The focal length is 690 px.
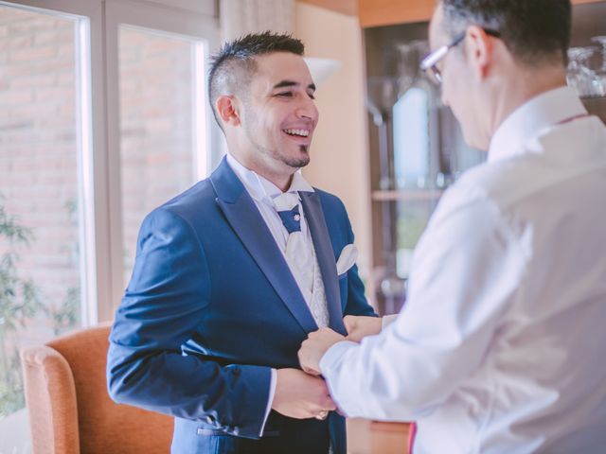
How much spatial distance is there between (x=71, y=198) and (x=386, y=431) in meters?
1.84

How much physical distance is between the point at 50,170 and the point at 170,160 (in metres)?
0.74

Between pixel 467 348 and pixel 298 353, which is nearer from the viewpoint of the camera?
pixel 467 348

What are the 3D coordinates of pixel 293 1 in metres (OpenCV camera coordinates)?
(-0.05, -1.25, 3.84)

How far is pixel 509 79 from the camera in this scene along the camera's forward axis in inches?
41.1

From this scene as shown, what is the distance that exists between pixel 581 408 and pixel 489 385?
0.51 feet

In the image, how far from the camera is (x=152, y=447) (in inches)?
100

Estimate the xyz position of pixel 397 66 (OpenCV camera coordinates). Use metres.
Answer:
(0.47, -0.81, 3.50)

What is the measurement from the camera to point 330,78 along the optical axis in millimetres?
4031

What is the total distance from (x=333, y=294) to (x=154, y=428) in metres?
1.23

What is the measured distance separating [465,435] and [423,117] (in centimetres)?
271

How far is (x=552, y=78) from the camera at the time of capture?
1050 mm

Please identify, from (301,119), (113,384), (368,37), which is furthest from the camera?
(368,37)

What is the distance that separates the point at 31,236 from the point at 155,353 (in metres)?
1.67

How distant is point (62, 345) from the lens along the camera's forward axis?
241cm

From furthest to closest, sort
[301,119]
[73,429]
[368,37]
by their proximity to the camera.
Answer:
[368,37]
[73,429]
[301,119]

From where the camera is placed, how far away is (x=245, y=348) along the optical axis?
1498 mm

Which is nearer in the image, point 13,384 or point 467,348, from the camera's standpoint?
point 467,348

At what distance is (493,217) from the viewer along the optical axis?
0.91 m

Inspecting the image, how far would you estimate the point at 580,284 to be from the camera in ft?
3.16

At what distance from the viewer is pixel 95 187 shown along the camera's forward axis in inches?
117

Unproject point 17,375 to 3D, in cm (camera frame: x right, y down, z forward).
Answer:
(-114, 59, 277)

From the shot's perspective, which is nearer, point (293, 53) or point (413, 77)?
point (293, 53)
